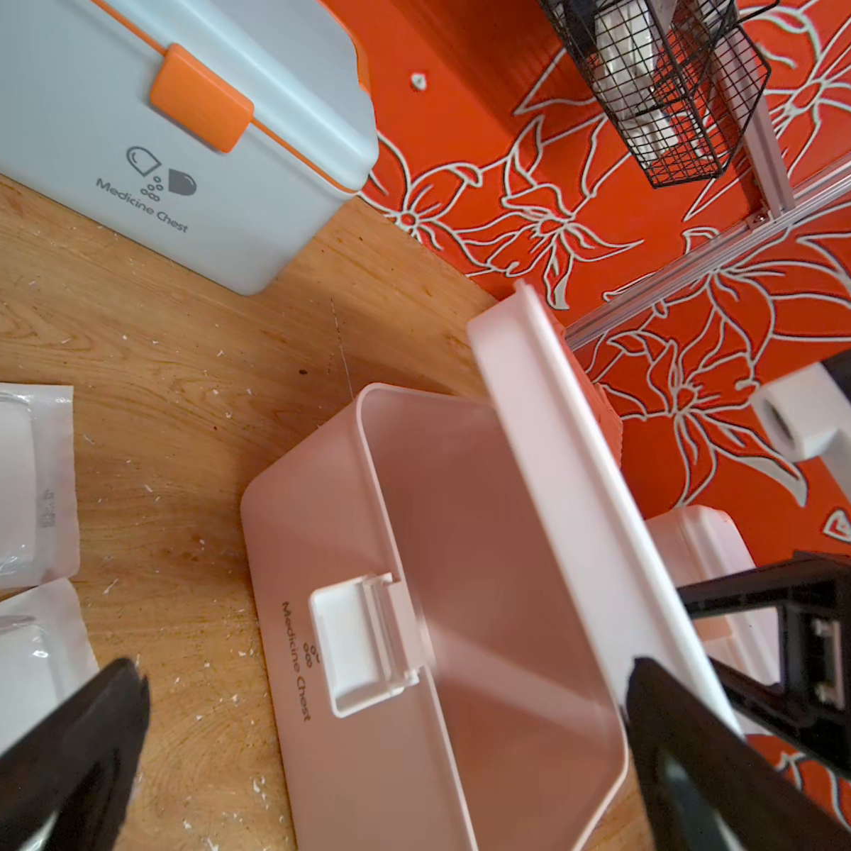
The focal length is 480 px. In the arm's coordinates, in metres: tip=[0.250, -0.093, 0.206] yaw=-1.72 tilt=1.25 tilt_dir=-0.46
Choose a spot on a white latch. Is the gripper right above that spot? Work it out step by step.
White latch: pixel (373, 654)
Going straight down, the gripper lands at: (89, 749)
Gap right in the picture ≈ 0.066 m
Gap up in the picture ≈ 0.027 m
Picture right, in the arm's axes = (cos(yaw), sin(yaw)) = (cos(-1.72), sin(-1.72)) = (-0.149, -0.989)
Picture up, in the arm's axes = (-sin(yaw), cos(yaw)) = (0.989, -0.149)
Move = gap right × picture right + gap up × picture up = 0.066 × (-0.149, -0.989) + 0.027 × (0.989, -0.149) = (0.017, -0.069) m
Target = tip + move = (0.250, -0.093) + (0.017, -0.069) = (0.267, -0.162) m
Distance to move = √(0.017² + (-0.069)²) = 0.071 m
Lined up (within 0.02 m)? 0.071 ≥ 0.02, so no
